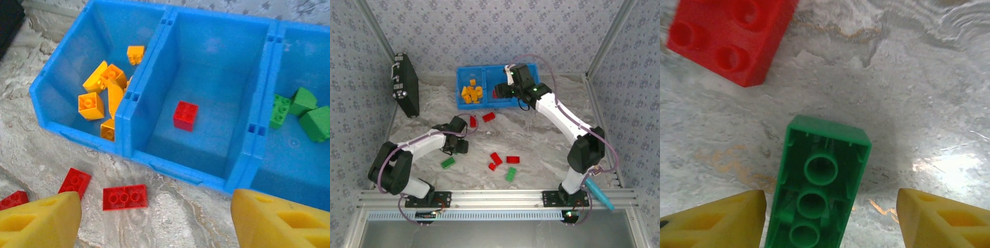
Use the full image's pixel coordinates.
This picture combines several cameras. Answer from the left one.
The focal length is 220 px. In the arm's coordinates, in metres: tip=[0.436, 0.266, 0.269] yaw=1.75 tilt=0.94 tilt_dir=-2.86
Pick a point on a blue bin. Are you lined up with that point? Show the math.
Blue bin: pixel (164, 27)
Spot straight below the gripper: (179, 224)
Offset right in the picture ~ 0.000 m
Offset up in the picture ~ 0.259 m
Picture right, in the arm's axes = (cos(yaw), sin(yaw)) = (cos(1.75), sin(1.75)) = (-0.178, 0.984)
Picture up, in the arm's axes = (-sin(yaw), cos(yaw)) = (-0.984, -0.178)
Move = offset right * picture right + offset up * picture up = 0.000 * (-0.178, 0.984) + 0.259 * (-0.984, -0.178) = (-0.255, -0.046) m
Target = tip + move = (0.436, 0.266) + (-0.255, -0.046) = (0.181, 0.220) m
Length of the move = sqrt((-0.255)**2 + (-0.046)**2) = 0.259 m
Lined up (within 0.02 m)? 0.259 >= 0.02, so no
